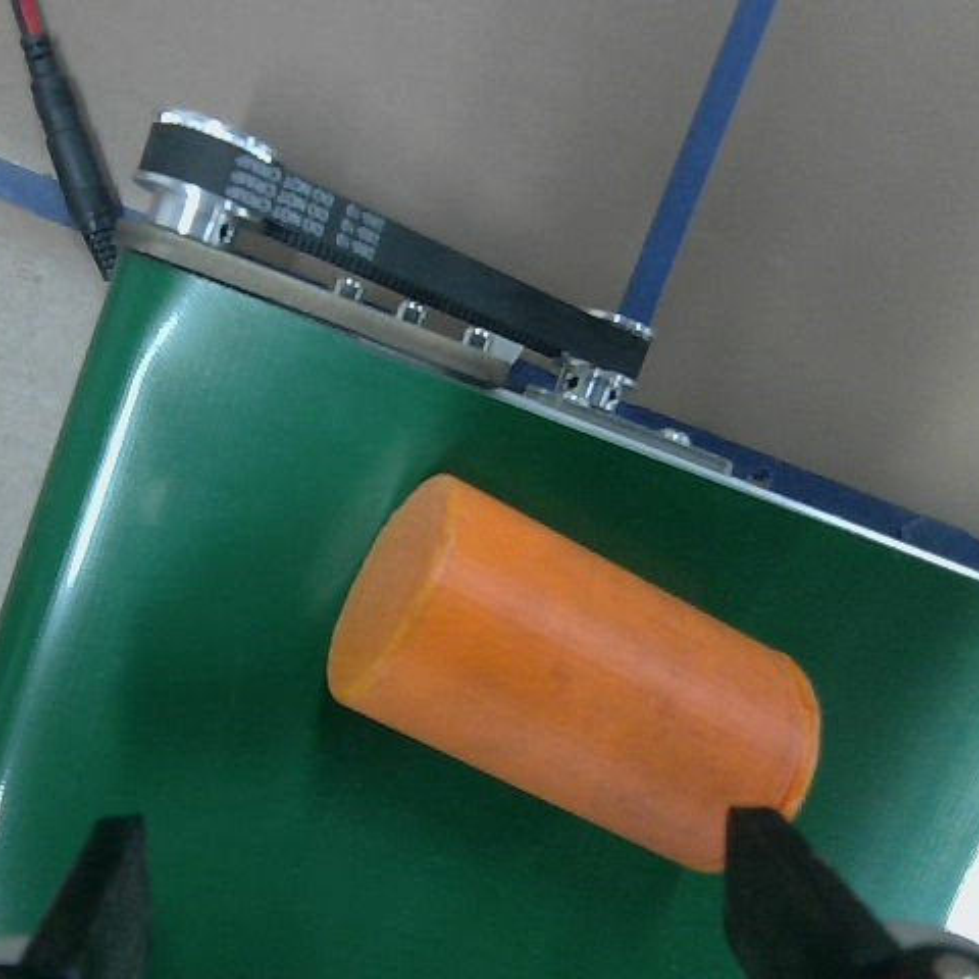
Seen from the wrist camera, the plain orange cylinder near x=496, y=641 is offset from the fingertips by 1 cm to the right.
